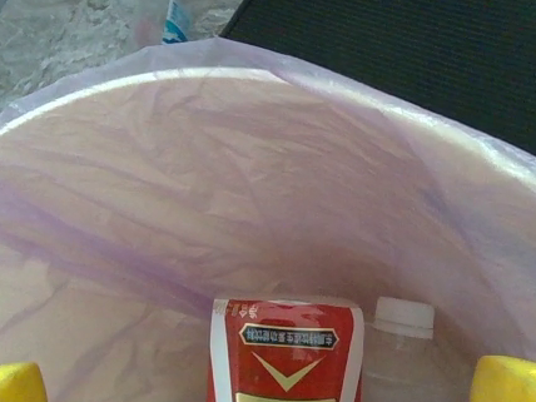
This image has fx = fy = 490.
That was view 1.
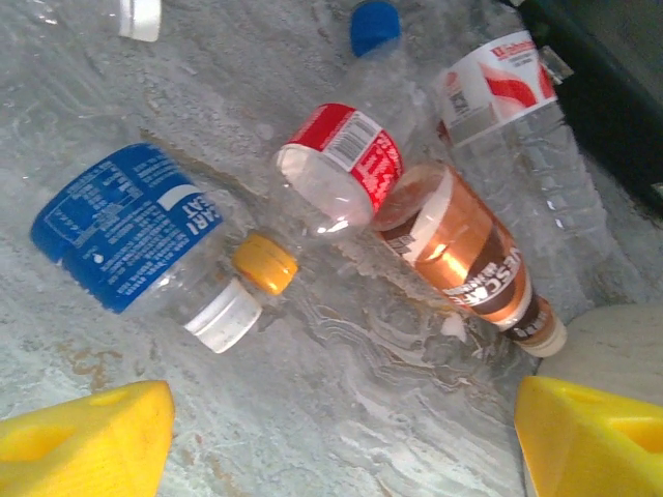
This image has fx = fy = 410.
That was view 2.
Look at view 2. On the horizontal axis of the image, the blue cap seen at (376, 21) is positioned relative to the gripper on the right.
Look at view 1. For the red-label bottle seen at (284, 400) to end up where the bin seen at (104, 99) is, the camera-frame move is 0.055 m to the left, 0.107 m up and 0.051 m back.
